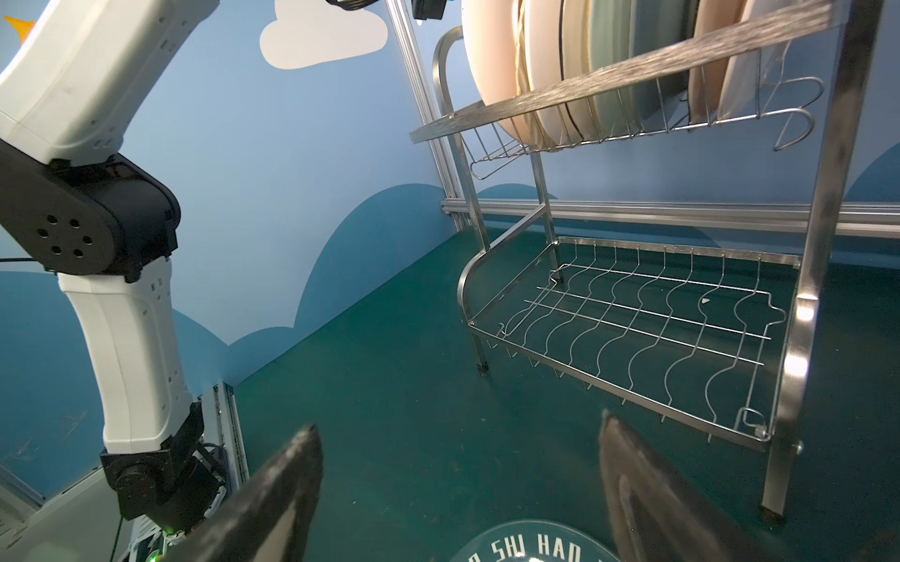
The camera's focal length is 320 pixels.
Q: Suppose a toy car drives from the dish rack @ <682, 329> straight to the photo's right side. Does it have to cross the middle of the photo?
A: no
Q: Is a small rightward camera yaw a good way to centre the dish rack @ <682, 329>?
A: yes
